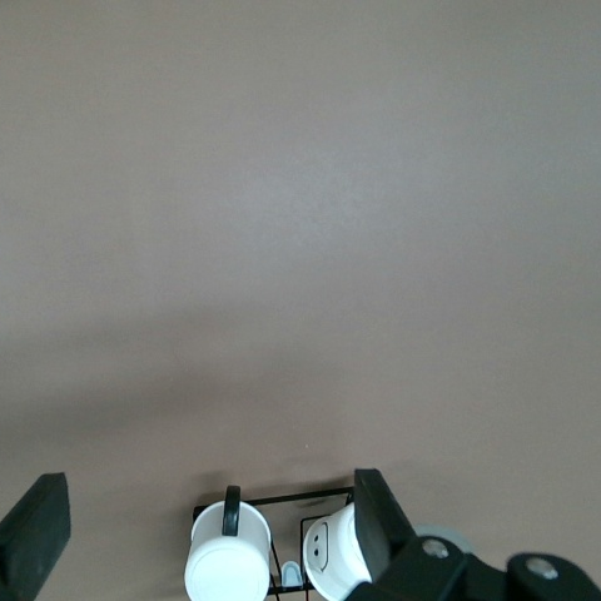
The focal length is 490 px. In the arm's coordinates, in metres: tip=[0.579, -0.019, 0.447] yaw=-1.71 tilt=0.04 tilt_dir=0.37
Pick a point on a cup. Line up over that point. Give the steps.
Cup: pixel (229, 554)
Where the gripper would land: (239, 319)
Offset right in the image ≈ -0.010 m
Offset up in the image ≈ -0.227 m
Image right, in the arm's axes = (cos(yaw), sin(yaw)) = (cos(-1.71), sin(-1.71)) = (-0.139, -0.990)
Image up, in the arm's axes = (-sin(yaw), cos(yaw)) = (0.990, -0.139)
Move = offset right × image right + offset up × image up = -0.010 × (-0.139, -0.990) + (-0.227) × (0.990, -0.139) = (-0.223, 0.041) m
Target = tip + move = (0.579, -0.019) + (-0.223, 0.041) = (0.356, 0.022) m
Distance to move = √((-0.223)² + 0.041²) = 0.227 m
Lined up to begin with (within 0.02 m)? 0.227 ≥ 0.02, so no
